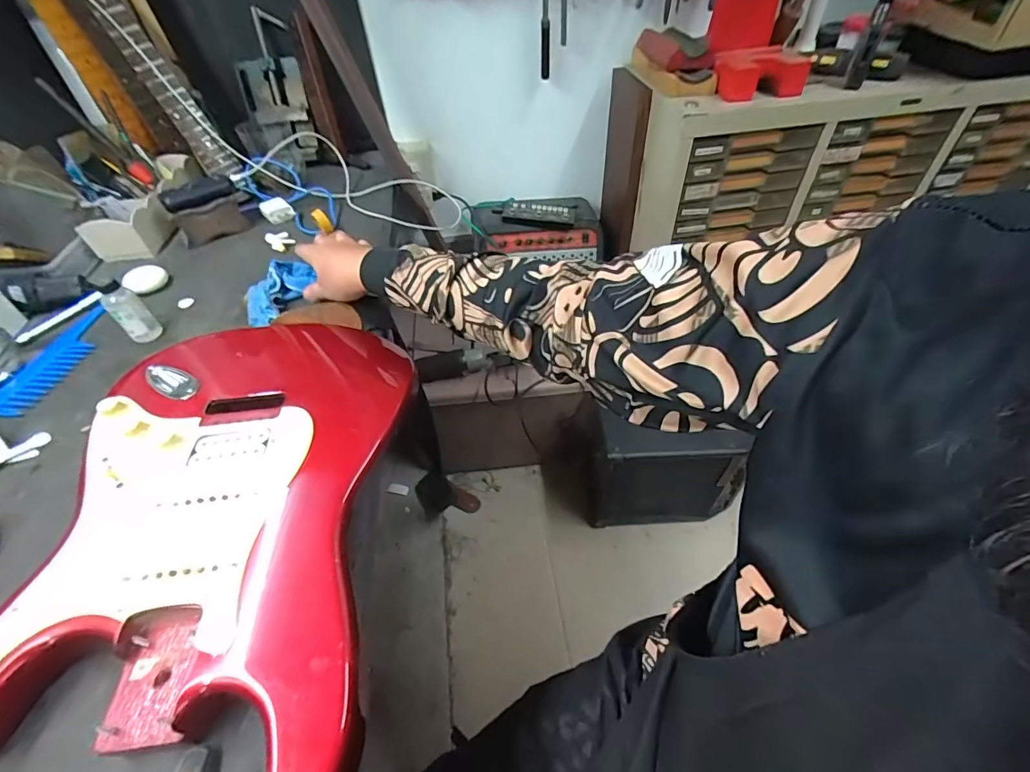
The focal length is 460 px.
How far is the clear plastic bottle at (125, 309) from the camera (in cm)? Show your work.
Edges: (80, 275), (146, 343)
Actual size ≈ 11.9 cm
Apparent size = √((146 − 80)² + (343 − 275)²) = 95 px
Distance = focal length × actual size ÷ apparent size = 460 × 11.9 ÷ 95 = 57.6 cm
